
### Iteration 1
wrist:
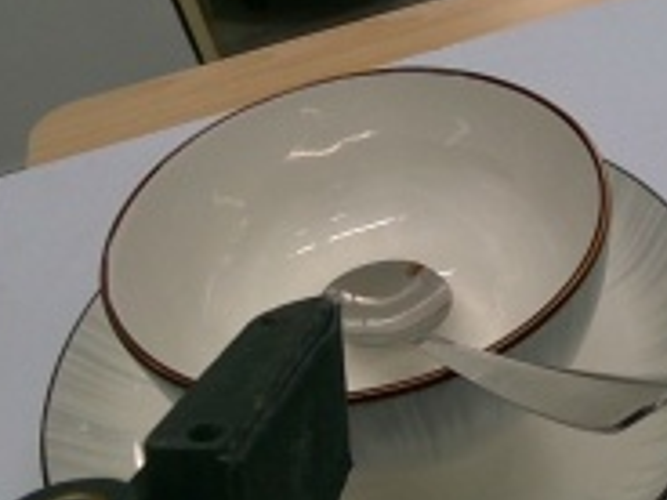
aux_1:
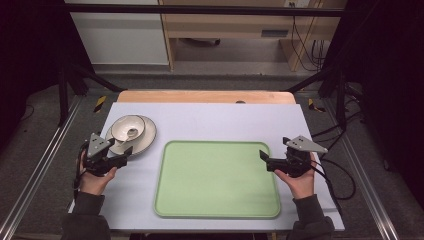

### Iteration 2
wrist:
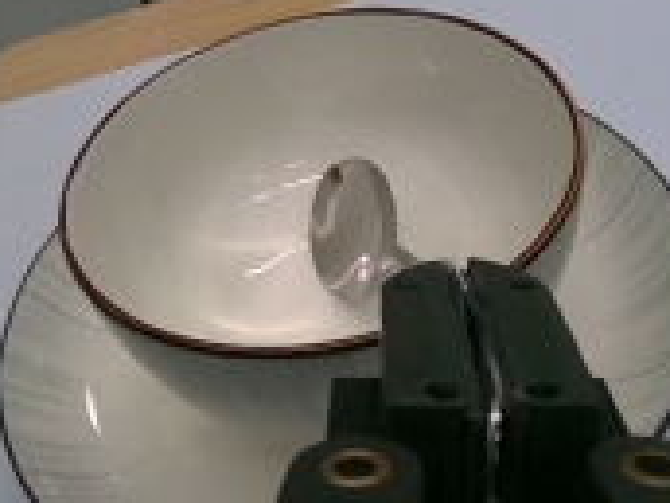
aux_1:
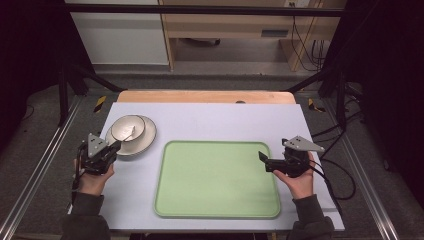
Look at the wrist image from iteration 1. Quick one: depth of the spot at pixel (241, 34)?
170.8 centimeters.
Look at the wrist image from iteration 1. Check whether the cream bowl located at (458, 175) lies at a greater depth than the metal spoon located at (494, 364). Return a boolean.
True
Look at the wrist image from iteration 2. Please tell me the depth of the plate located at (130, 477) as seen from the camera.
20.4 centimeters.
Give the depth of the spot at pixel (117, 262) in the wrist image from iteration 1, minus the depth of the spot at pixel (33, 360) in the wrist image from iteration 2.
-3.1 centimeters.
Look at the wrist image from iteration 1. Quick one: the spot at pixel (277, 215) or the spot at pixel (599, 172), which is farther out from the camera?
The spot at pixel (277, 215).
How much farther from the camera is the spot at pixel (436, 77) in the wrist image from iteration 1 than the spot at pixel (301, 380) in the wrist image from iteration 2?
6.3 centimeters.
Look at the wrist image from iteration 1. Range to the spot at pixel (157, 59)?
132.9 centimeters.
